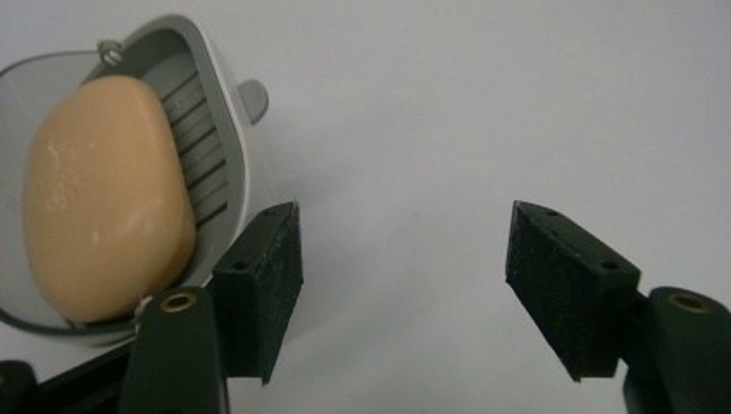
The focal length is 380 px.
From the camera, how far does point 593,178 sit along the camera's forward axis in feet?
0.63

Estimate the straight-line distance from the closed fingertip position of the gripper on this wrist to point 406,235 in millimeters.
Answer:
60

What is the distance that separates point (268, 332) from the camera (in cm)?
7.3

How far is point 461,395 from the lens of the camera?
140mm

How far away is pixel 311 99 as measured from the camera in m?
0.21

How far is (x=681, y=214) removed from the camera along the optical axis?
0.18 metres

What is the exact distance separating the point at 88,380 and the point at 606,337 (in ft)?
0.30

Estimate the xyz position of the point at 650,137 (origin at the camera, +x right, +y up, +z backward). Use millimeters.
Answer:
(160, 39, -208)

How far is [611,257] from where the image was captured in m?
0.07

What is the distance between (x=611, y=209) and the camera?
18.3cm

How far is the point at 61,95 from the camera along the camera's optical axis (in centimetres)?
15.3

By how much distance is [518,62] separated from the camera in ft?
0.77

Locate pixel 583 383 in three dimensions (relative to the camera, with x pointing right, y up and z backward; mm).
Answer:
(84, -68, -143)

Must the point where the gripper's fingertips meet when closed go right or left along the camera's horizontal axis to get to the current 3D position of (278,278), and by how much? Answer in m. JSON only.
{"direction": "left", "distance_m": 0.028}

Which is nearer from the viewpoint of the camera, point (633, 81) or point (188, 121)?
point (188, 121)

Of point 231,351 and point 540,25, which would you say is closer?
point 231,351

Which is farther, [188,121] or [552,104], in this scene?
[552,104]

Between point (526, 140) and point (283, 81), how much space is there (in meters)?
0.14

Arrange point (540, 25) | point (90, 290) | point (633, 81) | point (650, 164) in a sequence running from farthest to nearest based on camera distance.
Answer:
point (540, 25)
point (633, 81)
point (650, 164)
point (90, 290)

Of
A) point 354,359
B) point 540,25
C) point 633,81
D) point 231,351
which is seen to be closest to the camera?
point 231,351

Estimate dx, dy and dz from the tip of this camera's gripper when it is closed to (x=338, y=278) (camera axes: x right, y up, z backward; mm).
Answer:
(-21, -23, -48)

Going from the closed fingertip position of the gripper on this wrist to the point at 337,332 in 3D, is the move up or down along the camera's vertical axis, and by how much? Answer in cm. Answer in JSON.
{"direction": "down", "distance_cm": 4.3}

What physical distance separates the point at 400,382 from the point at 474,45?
20.7cm

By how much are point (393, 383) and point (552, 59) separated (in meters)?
0.22

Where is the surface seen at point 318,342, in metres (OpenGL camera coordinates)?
(-0.019, -0.054, -0.148)

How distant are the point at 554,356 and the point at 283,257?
0.404ft

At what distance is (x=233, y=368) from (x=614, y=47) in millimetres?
293
